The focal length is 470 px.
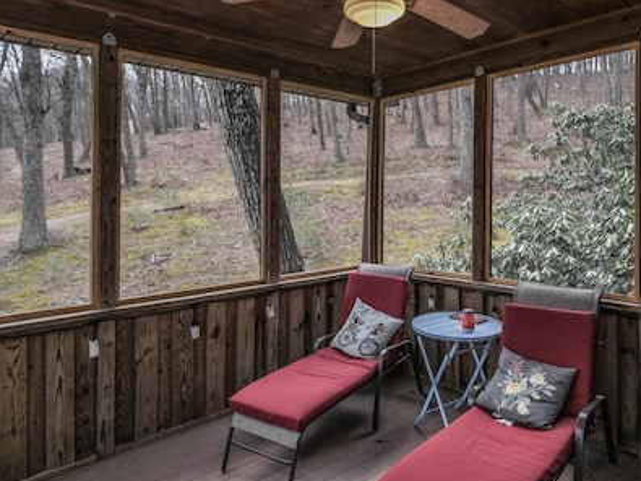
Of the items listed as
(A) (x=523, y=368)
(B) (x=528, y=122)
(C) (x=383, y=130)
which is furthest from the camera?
(C) (x=383, y=130)

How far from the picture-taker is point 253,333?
3.93m

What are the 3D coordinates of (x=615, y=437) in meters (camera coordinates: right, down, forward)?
(1.99, 1.32, 3.08)

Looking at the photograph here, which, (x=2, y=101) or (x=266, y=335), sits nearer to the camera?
(x=2, y=101)

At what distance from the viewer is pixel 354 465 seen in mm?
3008

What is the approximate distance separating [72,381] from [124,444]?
1.90ft

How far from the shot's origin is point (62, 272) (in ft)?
10.4

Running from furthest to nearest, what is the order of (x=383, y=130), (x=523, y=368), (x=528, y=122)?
(x=383, y=130) → (x=528, y=122) → (x=523, y=368)

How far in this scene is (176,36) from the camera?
342 centimetres

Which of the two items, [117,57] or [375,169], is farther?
[375,169]

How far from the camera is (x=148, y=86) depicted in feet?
11.2

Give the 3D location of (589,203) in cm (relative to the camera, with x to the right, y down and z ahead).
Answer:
(196, -27, 321)

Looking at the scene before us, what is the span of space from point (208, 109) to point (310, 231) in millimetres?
1437

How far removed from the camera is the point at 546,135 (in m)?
3.43

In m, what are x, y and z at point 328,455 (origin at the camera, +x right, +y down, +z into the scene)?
(0.07, 1.37, 3.13)

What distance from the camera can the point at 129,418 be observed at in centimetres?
340

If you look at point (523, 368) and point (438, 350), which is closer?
point (523, 368)

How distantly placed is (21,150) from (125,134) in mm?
609

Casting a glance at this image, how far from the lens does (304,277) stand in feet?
14.2

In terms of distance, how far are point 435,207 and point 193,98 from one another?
2318 mm

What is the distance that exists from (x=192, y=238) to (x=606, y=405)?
120 inches

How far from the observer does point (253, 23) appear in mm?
3319

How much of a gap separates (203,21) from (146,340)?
2.29m
